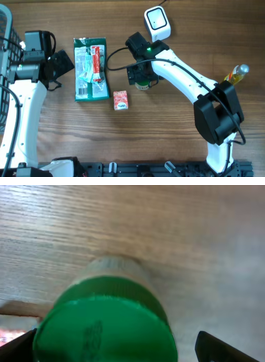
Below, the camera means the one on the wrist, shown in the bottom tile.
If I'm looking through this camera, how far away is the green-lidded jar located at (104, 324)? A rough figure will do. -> 7 cm.
